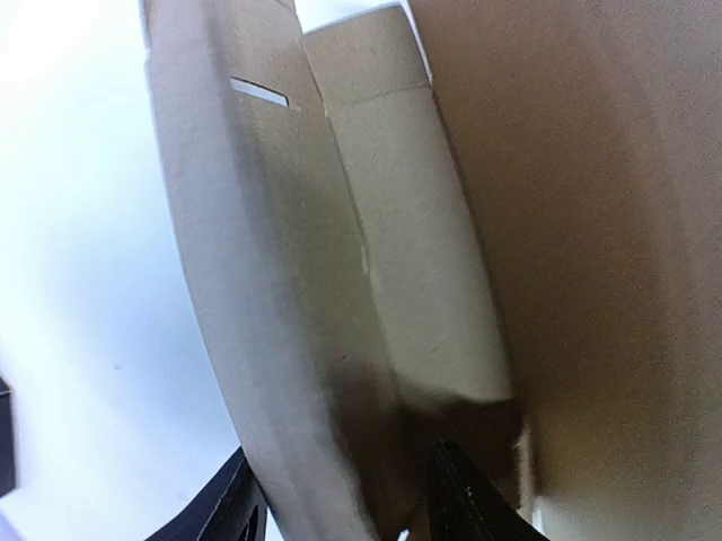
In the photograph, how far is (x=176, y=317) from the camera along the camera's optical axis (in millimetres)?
184

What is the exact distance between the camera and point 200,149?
73 millimetres

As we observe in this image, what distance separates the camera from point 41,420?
0.216 meters

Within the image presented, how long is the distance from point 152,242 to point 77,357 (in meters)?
0.104

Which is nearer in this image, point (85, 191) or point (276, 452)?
point (276, 452)

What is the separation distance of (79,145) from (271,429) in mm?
235

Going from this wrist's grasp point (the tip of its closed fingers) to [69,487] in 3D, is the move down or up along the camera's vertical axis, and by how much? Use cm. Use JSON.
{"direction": "down", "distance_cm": 12.5}

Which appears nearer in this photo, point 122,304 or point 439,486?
point 439,486

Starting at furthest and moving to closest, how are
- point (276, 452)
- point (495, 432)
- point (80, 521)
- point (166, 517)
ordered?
point (80, 521) → point (166, 517) → point (495, 432) → point (276, 452)

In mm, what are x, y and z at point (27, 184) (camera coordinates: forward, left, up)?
(214, 242, 60)

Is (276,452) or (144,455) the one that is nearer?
(276,452)

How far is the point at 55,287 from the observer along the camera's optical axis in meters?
0.206

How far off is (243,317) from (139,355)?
15.9 centimetres

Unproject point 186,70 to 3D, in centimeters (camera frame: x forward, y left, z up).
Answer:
(7.2, 3.6, 4.2)

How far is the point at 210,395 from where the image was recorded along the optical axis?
18.1 centimetres

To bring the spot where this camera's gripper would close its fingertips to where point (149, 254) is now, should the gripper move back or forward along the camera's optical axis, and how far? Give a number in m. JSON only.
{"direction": "forward", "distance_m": 0.095}

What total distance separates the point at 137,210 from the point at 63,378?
5.34 inches

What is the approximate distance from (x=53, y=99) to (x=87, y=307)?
16.1cm

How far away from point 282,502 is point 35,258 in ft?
0.847

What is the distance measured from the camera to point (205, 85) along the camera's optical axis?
2.85 inches

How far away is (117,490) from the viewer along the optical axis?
200 millimetres

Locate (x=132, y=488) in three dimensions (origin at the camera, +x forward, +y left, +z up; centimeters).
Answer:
(19.6, 14.4, -14.9)

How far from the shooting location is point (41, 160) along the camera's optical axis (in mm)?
210

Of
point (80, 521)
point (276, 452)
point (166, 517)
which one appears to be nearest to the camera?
point (276, 452)

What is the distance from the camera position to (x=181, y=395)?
0.185m

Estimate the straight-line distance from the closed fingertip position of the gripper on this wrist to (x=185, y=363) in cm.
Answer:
12.5

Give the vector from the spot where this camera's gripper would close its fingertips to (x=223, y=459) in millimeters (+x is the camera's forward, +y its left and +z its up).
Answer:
(87, 67, -52)
